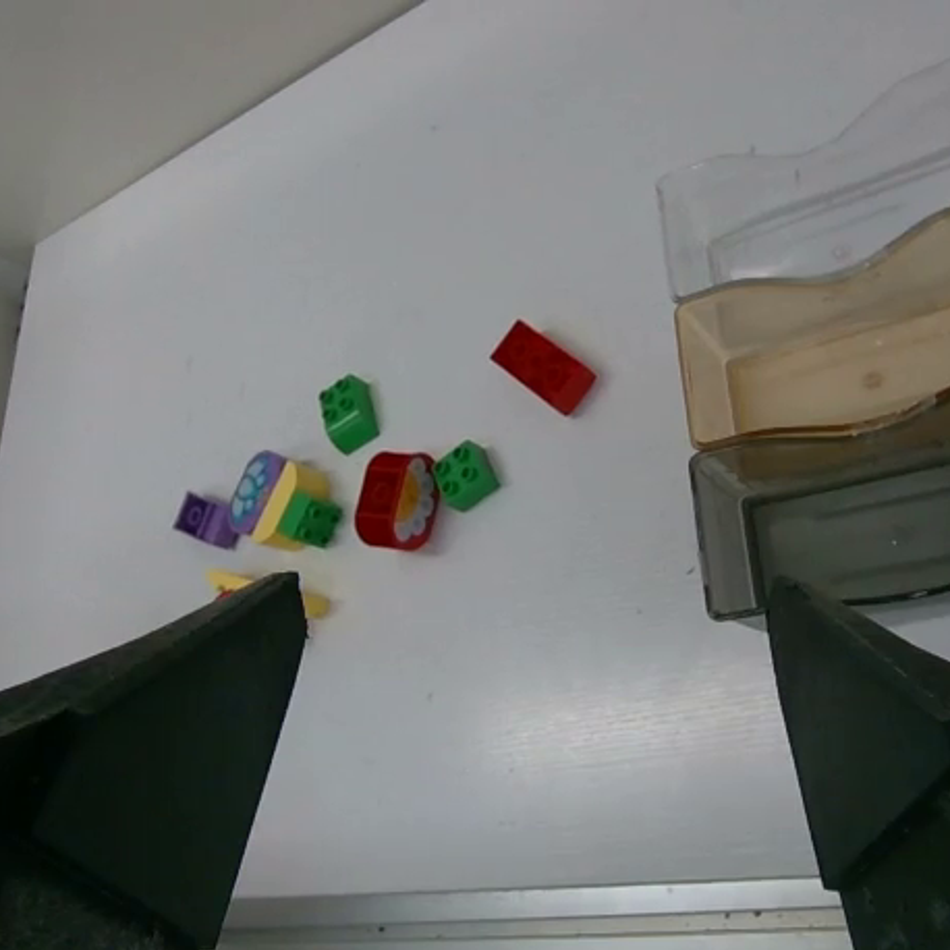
Q1. am i left of the amber bin at <839, 353>
(A) Yes
(B) No
A1. A

Q2. Left of the end effector or right of it, where's the small green brick at <465, 476>?
(A) right
(B) left
A2. B

Q3. By how much should the gripper move forward to bring its tips level with the amber bin at <839, 353>?
(A) 134 millimeters
(B) 71 millimeters
(C) 251 millimeters
A3. C

Q4. Let me know the depth of the small green brick at <465, 476>.
(A) 501 millimeters
(B) 237 millimeters
A4. A

